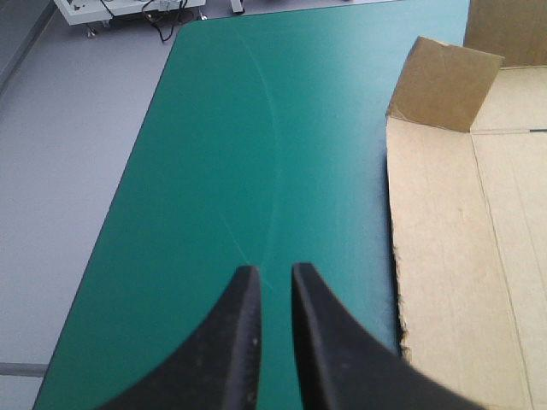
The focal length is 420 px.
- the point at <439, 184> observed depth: 41 cm
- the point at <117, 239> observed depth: 44 cm
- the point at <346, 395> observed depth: 6 cm
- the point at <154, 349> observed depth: 37 cm
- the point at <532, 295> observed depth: 34 cm
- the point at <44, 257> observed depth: 135 cm
